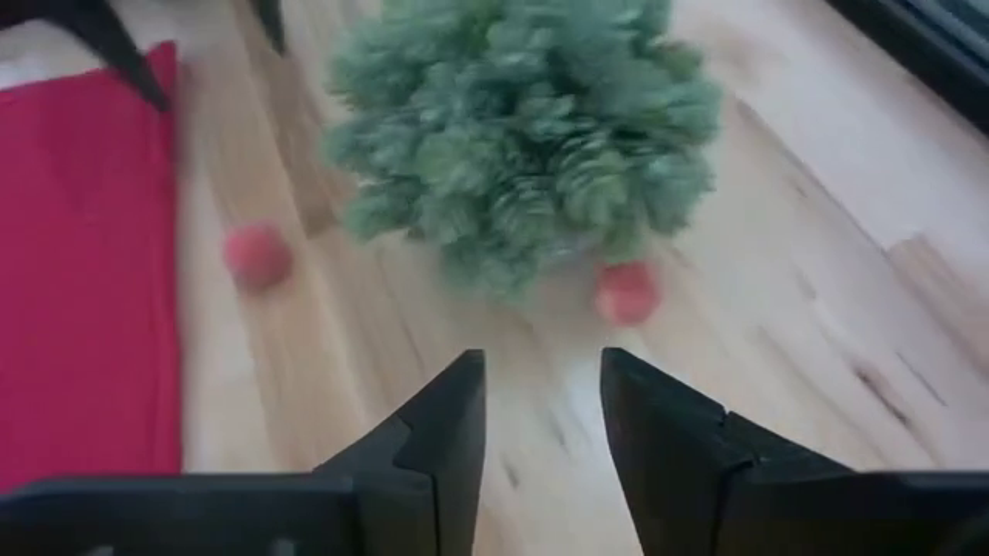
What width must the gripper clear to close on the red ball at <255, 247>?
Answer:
3.4 cm
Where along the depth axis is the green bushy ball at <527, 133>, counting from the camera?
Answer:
15.1 cm
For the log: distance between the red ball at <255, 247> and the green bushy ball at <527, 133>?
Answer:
16.9 cm
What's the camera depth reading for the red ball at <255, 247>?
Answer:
25.3 cm
